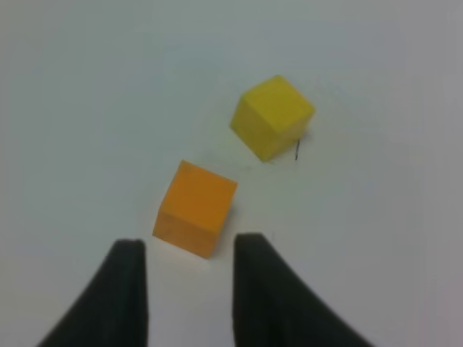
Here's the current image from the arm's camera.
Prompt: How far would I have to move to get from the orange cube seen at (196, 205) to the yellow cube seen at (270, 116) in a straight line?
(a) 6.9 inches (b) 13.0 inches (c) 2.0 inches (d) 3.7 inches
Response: d

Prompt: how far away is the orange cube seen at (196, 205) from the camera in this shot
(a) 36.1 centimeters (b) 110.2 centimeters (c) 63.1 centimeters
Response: a

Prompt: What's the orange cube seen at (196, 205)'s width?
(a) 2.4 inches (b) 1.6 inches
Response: b

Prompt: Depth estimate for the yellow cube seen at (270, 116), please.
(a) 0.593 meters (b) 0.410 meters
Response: b

